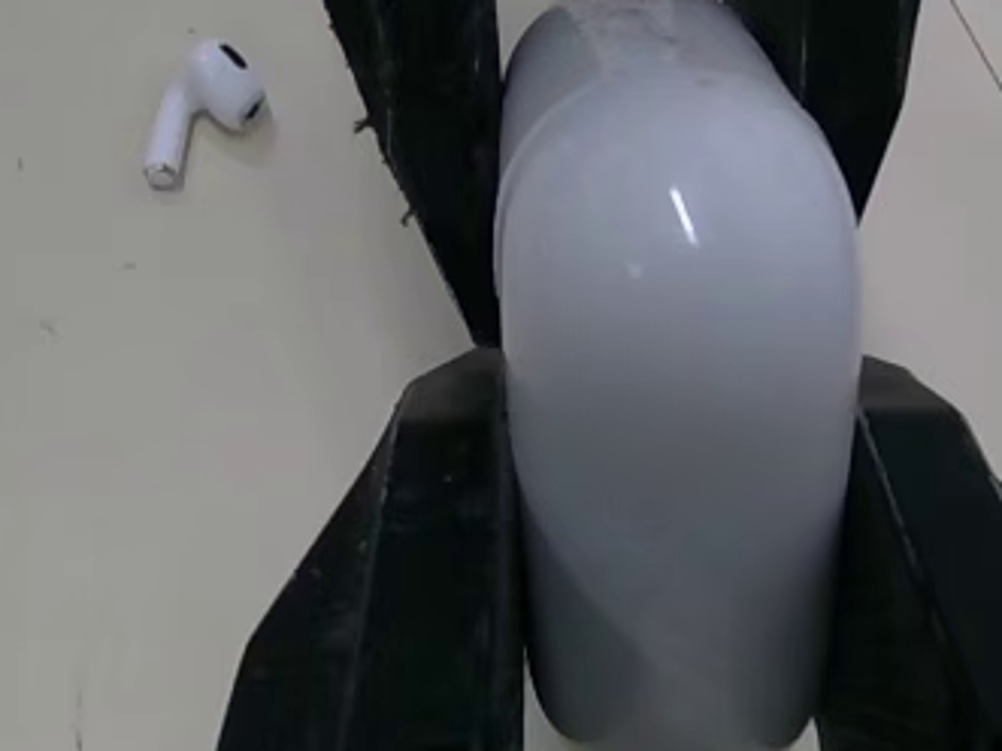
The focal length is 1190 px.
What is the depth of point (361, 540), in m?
0.07
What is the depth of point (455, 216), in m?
0.09
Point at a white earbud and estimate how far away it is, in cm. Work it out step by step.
Position in the image: (216, 86)
Opposite edges: (145, 161), (244, 63)
Apparent size = sqrt((244 - 145)^2 + (161 - 63)^2) = 139 px
Physical size ≈ 2.8 cm
Depth = focal length * physical size / apparent size = 1190 * 2.8 / 139 = 24.0 cm
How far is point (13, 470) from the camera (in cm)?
19.7
